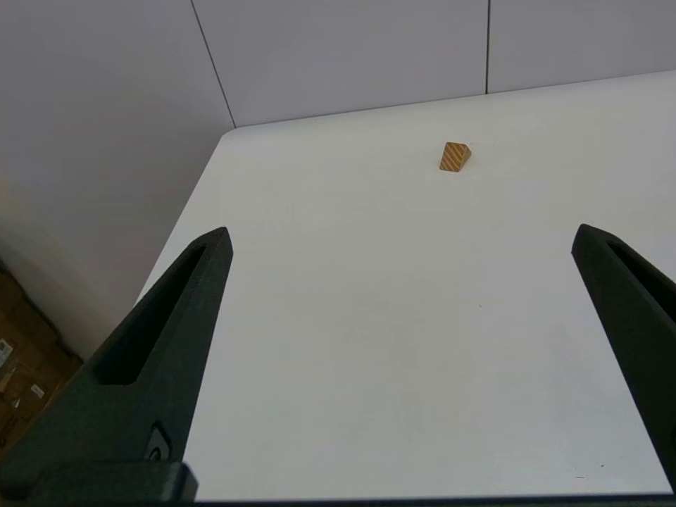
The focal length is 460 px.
> What's the camera's distance to the small triangular block seen at (454, 156) in cm? No need to be exact.
53 cm
> Estimate, in the real 3D scene, the distance from the spot at (98, 128) to the small triangular block seen at (454, 156). Give it in cm. No need to be exact.
58 cm
> Is the distance from the camera to the spot at (56, 62) smaller than the distance from the camera to the spot at (542, 327)? Yes or no?
no
> Tell me the distance from the viewpoint to the spot at (570, 296). Give it in cm. No need to be exact.
36 cm
> Estimate depth: the spot at (98, 128). Give it in cm. No need to be exact.
77 cm
> What's the 3D distance the spot at (570, 296) to the spot at (268, 344) in cm? No need to be exact.
25 cm
> How far from the camera would you say the spot at (286, 217) is in cm? No need to be exact.
52 cm
> please estimate depth for the spot at (268, 344)
Give it in cm. No need to be exact.
38 cm
